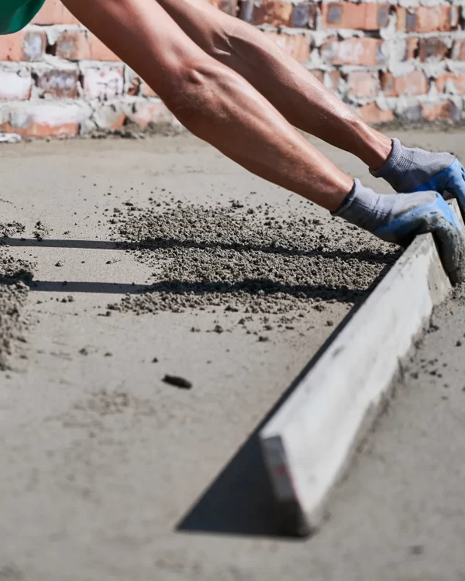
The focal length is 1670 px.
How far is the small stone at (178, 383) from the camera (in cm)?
267.5
